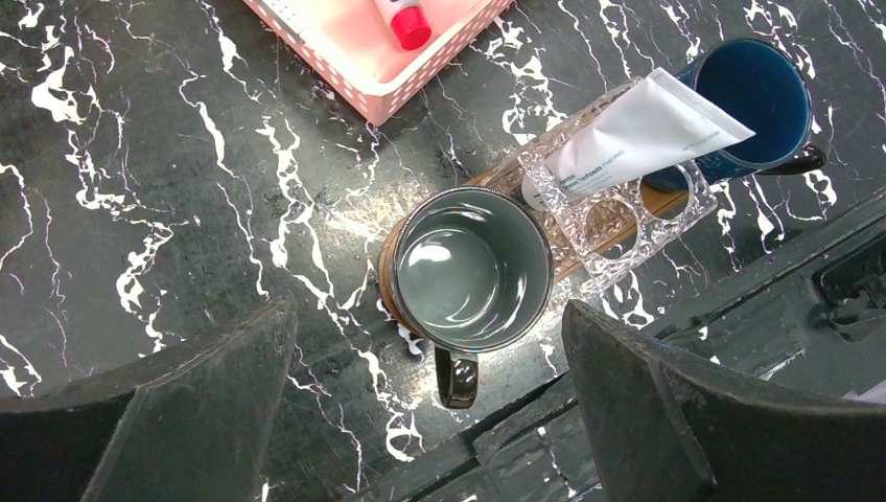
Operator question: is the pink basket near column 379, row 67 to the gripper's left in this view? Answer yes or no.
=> Yes.
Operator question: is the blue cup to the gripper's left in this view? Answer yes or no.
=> No.
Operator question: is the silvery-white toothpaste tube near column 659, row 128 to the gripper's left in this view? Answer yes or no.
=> No.
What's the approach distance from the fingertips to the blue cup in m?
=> 0.220 m.
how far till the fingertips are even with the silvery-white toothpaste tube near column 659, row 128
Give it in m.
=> 0.084 m.
